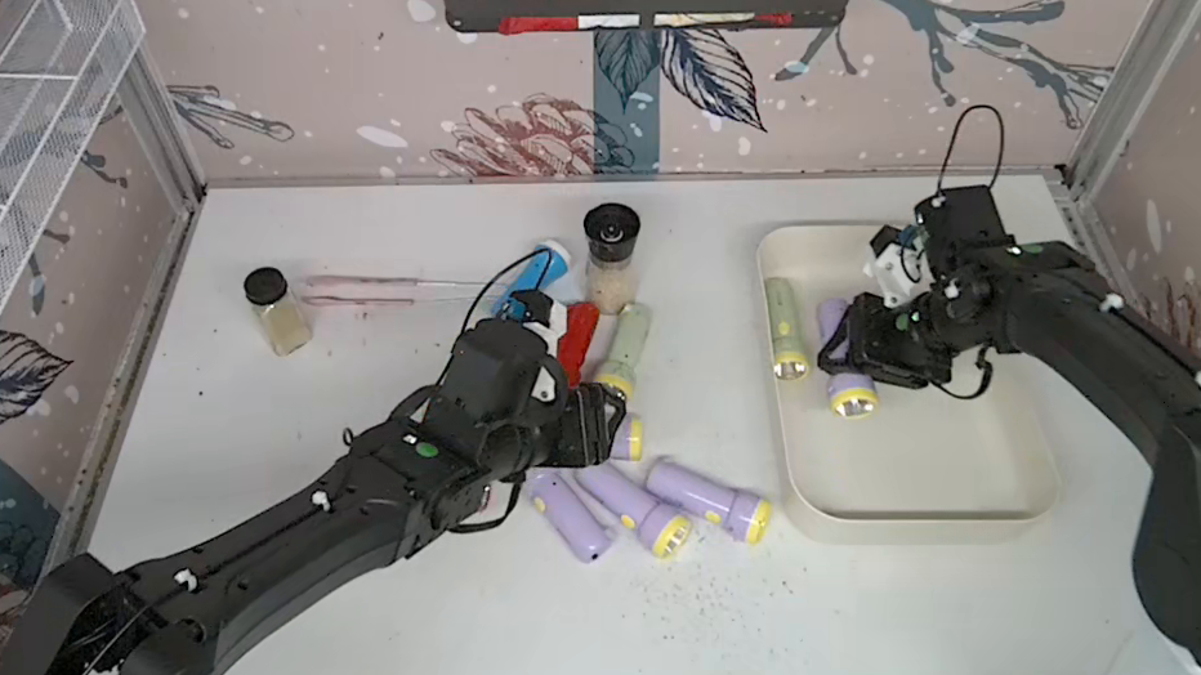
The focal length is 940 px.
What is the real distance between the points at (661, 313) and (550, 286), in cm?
13.7
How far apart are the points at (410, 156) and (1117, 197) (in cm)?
94.0
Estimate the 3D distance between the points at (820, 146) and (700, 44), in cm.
22.6
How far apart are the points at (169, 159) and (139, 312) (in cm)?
20.2
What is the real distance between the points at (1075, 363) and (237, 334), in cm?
86.3
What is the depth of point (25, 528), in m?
0.929
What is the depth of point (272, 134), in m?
1.220
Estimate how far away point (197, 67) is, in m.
1.147
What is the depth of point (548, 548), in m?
0.919
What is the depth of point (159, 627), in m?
0.451
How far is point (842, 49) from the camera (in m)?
1.144
